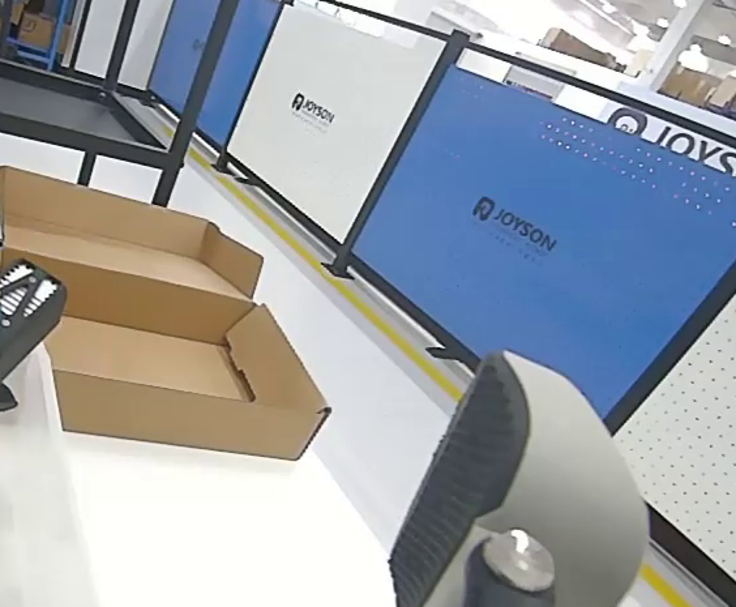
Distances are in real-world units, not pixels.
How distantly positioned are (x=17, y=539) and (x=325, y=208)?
294.6 centimetres

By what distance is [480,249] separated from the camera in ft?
8.78

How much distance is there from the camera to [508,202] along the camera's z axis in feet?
8.59

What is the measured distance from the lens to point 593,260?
2.37 meters

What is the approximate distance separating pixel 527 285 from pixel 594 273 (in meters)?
0.24

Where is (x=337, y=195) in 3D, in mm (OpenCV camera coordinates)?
(-162, -511, 3201)

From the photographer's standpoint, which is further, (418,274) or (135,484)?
(418,274)

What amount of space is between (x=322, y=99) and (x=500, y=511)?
3.42 m

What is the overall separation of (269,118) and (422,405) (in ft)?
6.93

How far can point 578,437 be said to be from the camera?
0.09 m

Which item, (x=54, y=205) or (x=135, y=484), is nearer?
(x=135, y=484)

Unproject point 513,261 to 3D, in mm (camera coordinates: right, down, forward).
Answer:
(517, -137, 2570)

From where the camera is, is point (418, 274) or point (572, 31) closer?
point (418, 274)

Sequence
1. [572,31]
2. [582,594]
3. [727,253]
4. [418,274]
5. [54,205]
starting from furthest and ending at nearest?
[572,31], [418,274], [727,253], [54,205], [582,594]

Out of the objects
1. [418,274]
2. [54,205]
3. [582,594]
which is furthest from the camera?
[418,274]

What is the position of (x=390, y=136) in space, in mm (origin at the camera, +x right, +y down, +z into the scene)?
(90, -738, 3005)

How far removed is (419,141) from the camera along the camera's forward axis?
297.0 centimetres

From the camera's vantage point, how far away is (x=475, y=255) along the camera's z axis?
2.69 meters

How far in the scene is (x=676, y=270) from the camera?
2200 mm

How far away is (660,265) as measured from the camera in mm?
2234

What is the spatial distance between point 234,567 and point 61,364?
11.05 inches

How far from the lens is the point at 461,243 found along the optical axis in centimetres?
274.6
